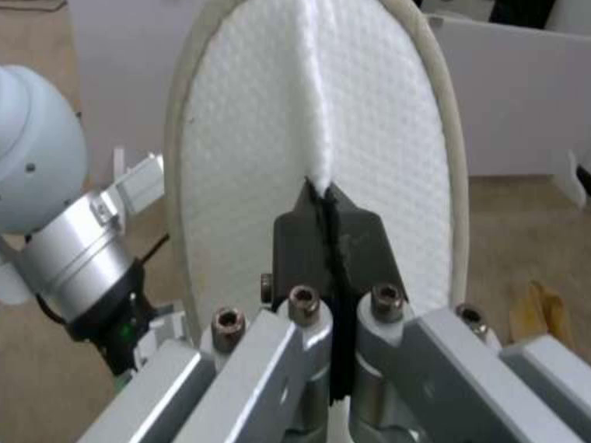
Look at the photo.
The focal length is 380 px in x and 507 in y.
depth to the point at (570, 177):
1.4 m
far object the point at (516, 140) vs the point at (21, 27):
the point at (21, 27)
depth to the point at (546, 12):
1.6 m
the point at (21, 27) distance from the point at (330, 51):
2.0 m
distance from the point at (546, 12) to the point at (574, 177):
0.6 m
nearer of the point at (119, 71) and the point at (330, 51):
the point at (330, 51)
the point at (570, 177) distance from the point at (516, 140):
0.3 m
measured depth of the point at (574, 177):
1.4 m
